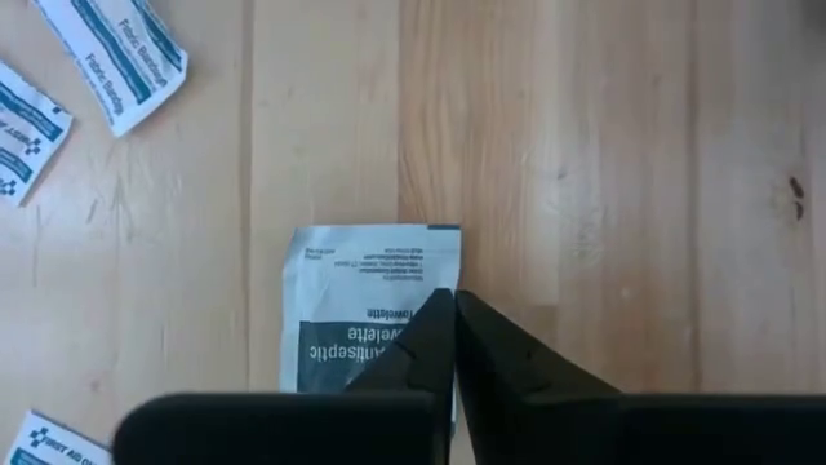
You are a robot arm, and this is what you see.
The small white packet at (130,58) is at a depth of 126 mm.
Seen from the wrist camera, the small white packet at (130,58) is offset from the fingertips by 96 mm left.
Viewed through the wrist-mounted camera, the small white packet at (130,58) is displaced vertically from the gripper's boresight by 61 mm up.
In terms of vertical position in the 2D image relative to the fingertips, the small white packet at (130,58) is further up.
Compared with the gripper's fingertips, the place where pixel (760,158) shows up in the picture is higher.
